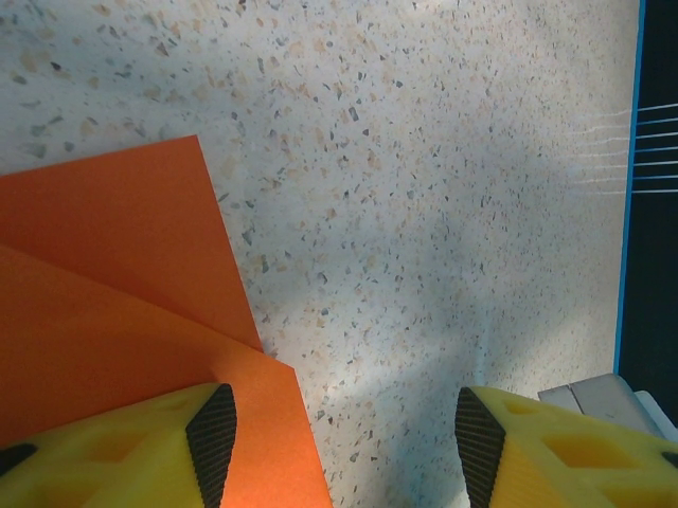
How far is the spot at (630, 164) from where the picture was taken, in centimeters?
approximately 52.7 cm

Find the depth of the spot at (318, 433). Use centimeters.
approximately 12.7 cm

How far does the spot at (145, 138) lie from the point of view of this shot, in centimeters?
approximately 8.4 cm

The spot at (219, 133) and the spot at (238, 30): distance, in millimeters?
approximately 26 mm

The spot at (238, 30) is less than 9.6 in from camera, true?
yes

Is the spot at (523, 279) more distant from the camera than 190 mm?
yes

